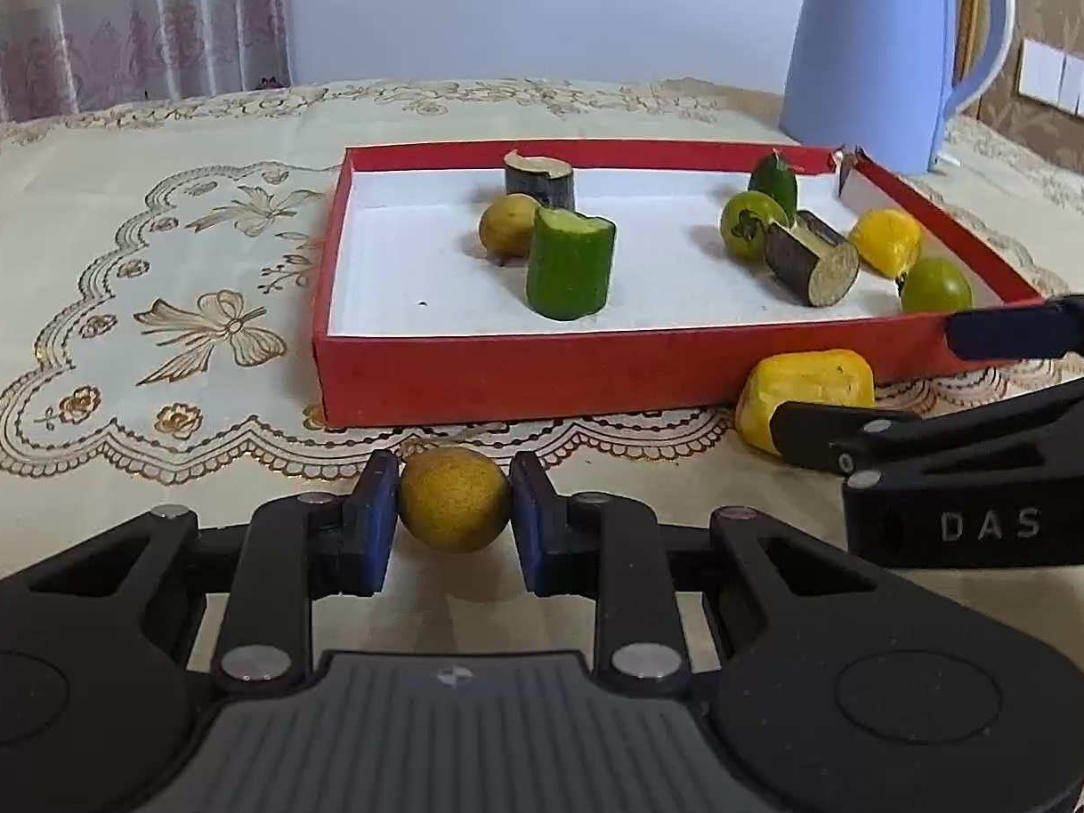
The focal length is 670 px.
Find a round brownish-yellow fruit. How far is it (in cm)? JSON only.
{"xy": [450, 487], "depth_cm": 13.3}
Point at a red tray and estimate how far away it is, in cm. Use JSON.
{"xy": [495, 355], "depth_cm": 19.3}
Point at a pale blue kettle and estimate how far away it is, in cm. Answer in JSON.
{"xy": [870, 62], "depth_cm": 43.5}
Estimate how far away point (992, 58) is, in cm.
39.0
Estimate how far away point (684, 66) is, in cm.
112.5
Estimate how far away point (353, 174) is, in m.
0.345
